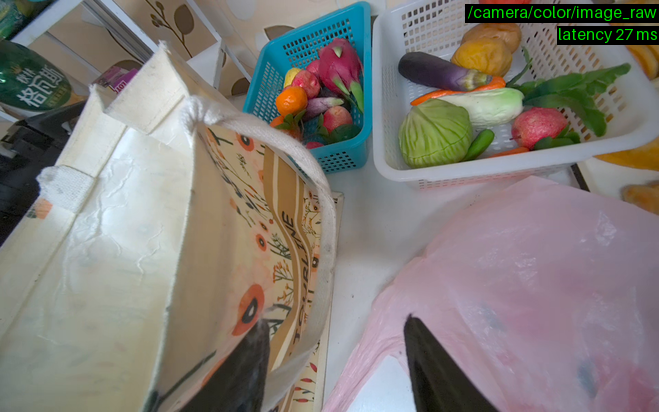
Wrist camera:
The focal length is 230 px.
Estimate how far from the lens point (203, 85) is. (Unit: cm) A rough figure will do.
18 cm
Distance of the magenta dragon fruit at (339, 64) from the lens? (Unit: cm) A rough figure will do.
46 cm
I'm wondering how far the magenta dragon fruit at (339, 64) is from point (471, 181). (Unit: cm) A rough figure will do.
32 cm
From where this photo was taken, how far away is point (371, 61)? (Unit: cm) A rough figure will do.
38 cm
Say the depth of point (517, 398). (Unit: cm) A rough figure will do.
23 cm
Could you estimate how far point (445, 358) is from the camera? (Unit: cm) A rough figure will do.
7 cm
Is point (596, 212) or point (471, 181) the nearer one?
point (596, 212)
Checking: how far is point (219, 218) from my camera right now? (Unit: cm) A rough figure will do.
12 cm
